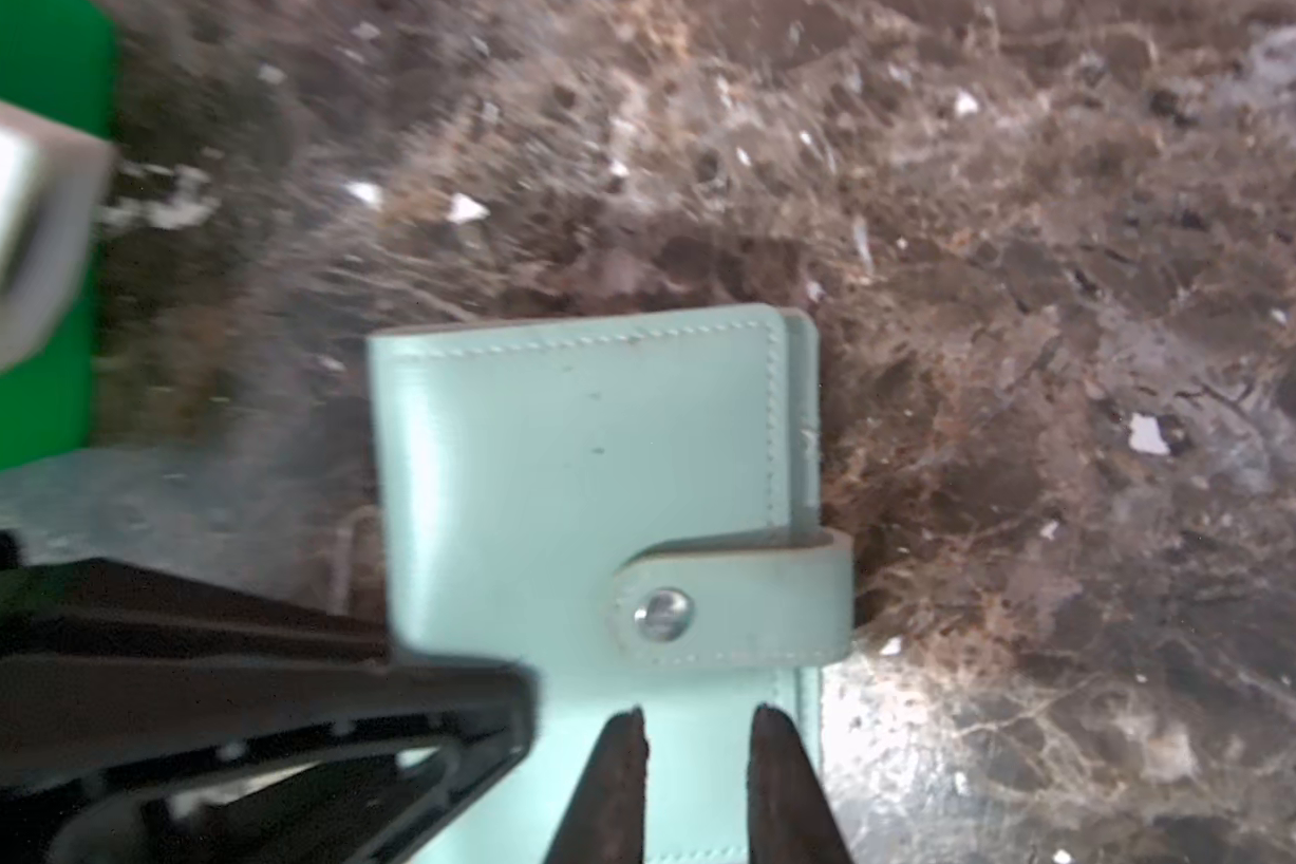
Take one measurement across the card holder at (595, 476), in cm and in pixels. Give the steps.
Real span ≈ 8.7 cm
Edge pixels: (389, 626), (853, 589)
Span in the image = sqrt((853 - 389)^2 + (626 - 589)^2) = 465 px
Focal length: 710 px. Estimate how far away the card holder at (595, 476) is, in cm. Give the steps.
Distance from the camera = focal length * real span / span in the image = 710 * 8.7 / 465 = 13.3 cm
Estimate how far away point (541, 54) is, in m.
0.164
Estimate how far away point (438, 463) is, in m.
0.132
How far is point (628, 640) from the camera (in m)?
0.133
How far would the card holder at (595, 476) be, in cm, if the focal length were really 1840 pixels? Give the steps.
Distance from the camera = focal length * real span / span in the image = 1840 * 8.7 / 465 = 34.4 cm
